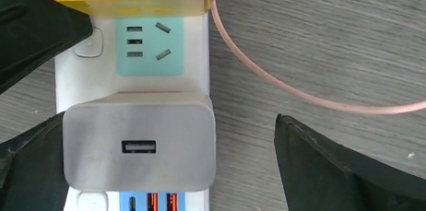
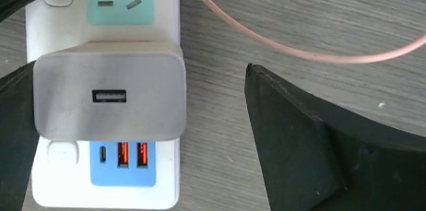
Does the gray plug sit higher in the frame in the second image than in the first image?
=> yes
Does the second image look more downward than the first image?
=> yes
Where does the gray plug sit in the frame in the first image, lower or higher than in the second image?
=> lower
